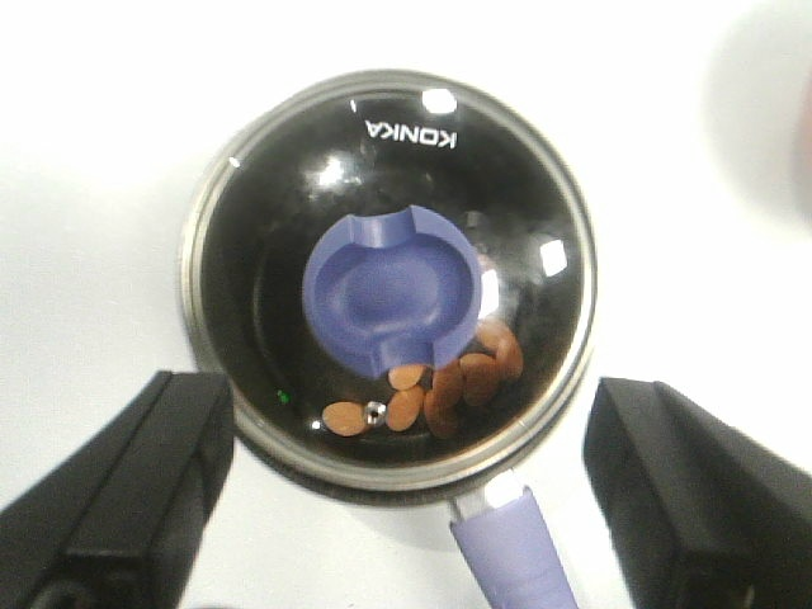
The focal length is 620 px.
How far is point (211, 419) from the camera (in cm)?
9.3
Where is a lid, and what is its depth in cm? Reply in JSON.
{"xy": [401, 352], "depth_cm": 21.2}
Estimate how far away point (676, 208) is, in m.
0.349
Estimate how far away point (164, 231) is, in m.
0.345
